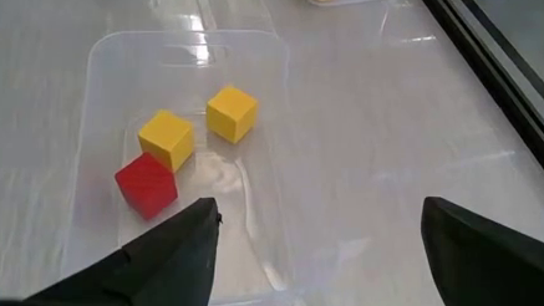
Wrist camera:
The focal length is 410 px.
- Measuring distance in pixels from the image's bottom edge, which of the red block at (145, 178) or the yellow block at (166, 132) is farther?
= the yellow block
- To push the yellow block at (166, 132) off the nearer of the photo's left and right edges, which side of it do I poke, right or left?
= right
